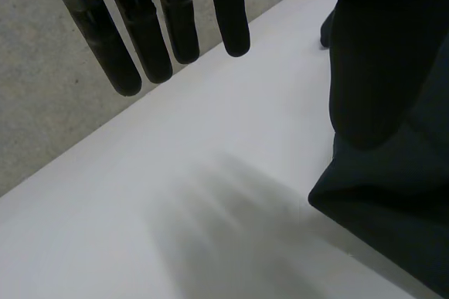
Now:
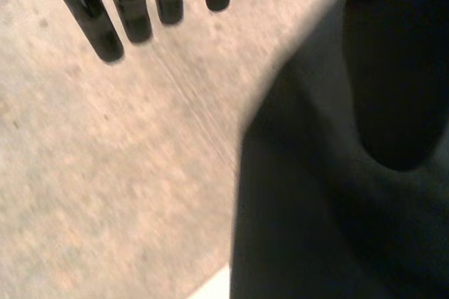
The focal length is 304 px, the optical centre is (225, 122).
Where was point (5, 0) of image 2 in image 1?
out of view
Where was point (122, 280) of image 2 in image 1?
[59, 96]
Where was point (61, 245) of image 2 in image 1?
[2, 64]
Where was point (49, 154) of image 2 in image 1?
out of view
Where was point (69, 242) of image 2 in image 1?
[9, 62]
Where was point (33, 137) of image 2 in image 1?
out of view
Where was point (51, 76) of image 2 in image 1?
out of view
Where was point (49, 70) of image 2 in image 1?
out of view
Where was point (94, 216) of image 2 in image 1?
[29, 43]
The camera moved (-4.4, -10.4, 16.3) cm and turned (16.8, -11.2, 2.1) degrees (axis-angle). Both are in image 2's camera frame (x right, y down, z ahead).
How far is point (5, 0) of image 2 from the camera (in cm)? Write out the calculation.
Match in image 1: out of view, so can't triangulate
Estimated depth: about 44.7 cm
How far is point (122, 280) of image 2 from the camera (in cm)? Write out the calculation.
Match in image 1: (59, 96)
Lens distortion: small
Corrected for the turn = (59, 96) rotated by (-16.8, 11.2, -2.1) degrees = (128, 190)
Shift in y = 190 - 280 = -90 px
Pixels from centre = 190 - 122 = 68 px
Depth = (focal length * move down - pixels from centre * move ahead) / shift = (304 * (-10.4) - 68 * 16.3) / (-90) = (-3161.6 - 1108.4) / (-90) = -4270 / (-90) = 47.4 cm
